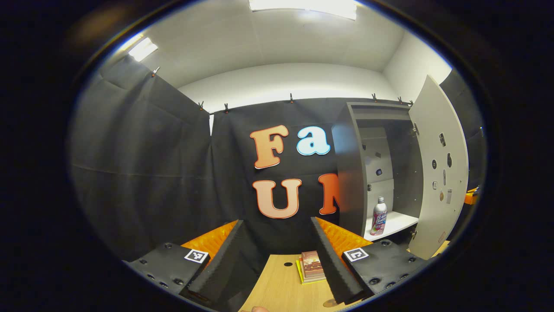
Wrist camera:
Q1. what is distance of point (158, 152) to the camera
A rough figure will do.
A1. Depth: 19 inches.

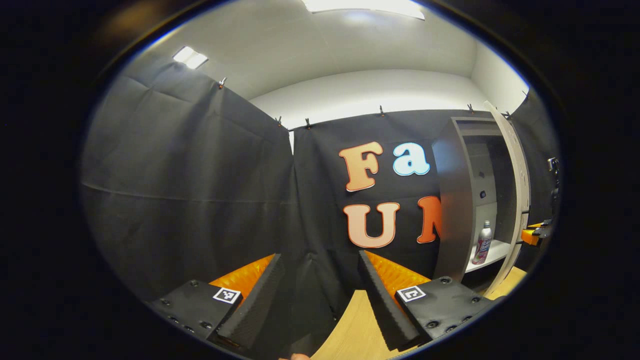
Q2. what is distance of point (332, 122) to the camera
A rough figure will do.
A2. Depth: 43 inches.

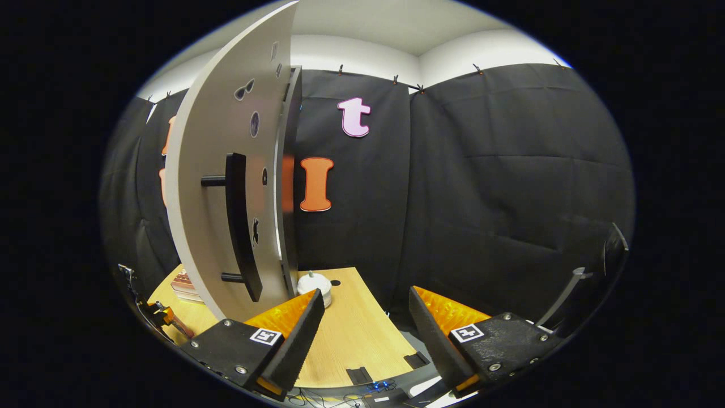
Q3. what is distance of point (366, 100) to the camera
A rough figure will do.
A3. Depth: 35 inches.

